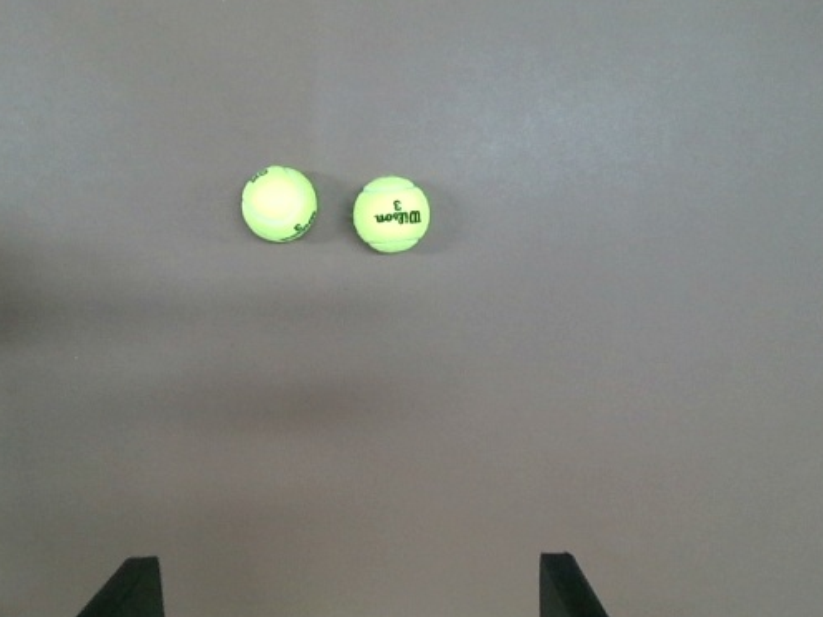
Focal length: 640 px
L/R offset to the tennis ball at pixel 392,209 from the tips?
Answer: 1.4 centimeters right
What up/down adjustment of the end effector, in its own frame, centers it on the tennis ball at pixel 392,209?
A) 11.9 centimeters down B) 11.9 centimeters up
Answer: B)
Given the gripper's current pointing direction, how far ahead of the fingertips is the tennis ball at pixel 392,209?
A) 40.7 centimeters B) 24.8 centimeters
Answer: A)
